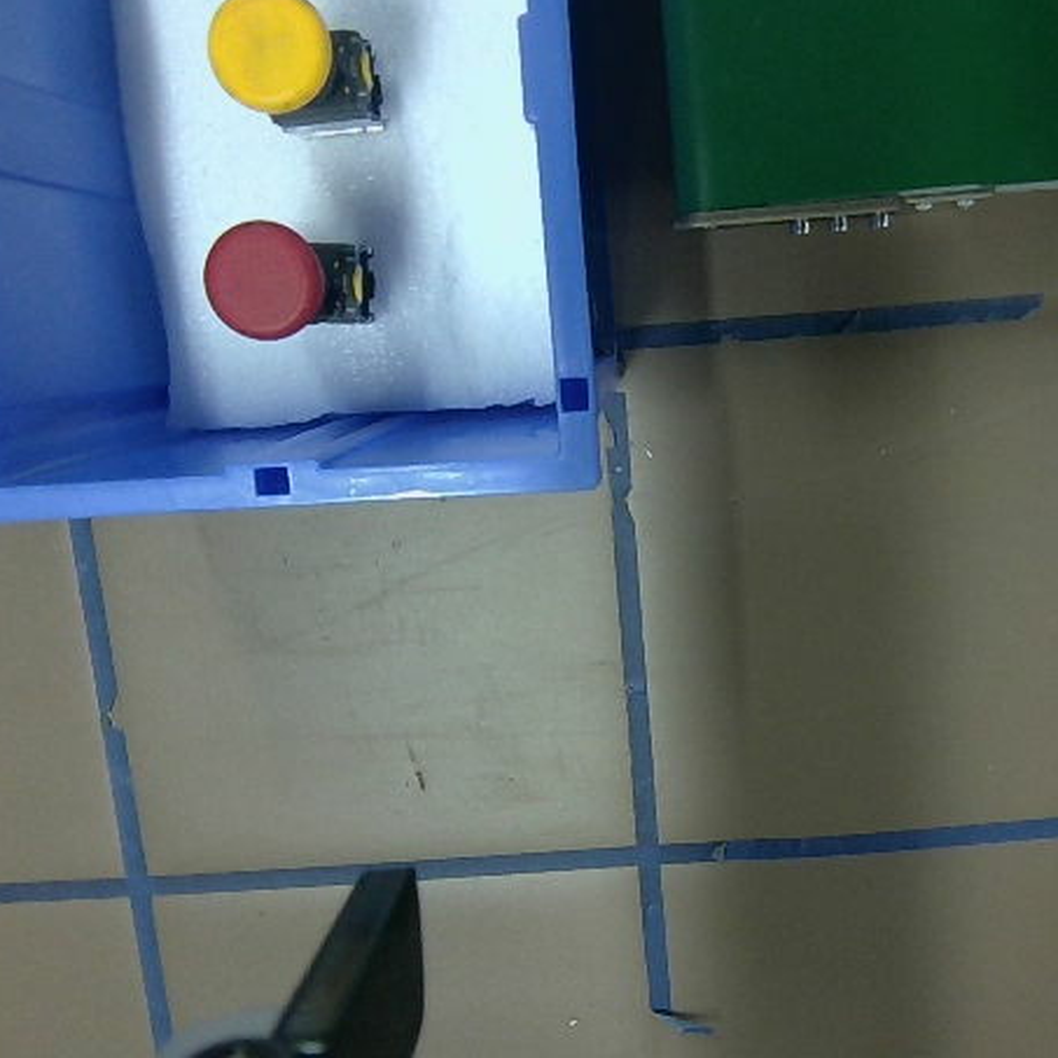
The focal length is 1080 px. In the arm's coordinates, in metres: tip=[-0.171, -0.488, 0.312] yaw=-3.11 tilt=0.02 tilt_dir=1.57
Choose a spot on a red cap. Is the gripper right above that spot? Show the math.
Red cap: pixel (265, 276)
Where the gripper would land: (691, 537)
Error right in the picture ≈ -0.139 m
Error up in the picture ≈ 0.108 m
Picture right, in the arm's axes = (cos(yaw), sin(yaw)) = (cos(-3.11), sin(-3.11)) = (-1.000, -0.032)
Picture up, in the arm's axes = (-sin(yaw), cos(yaw)) = (0.032, -1.000)
Move = error right * picture right + error up * picture up = -0.139 * (-1.000, -0.032) + 0.108 * (0.032, -1.000) = (0.142, -0.104) m
Goal = tip + move = (-0.171, -0.488) + (0.142, -0.104) = (-0.029, -0.592) m
Length of the move = sqrt(0.142^2 + (-0.104)^2) = 0.176 m
Lined up (within 0.02 m)? 0.176 >= 0.02, so no
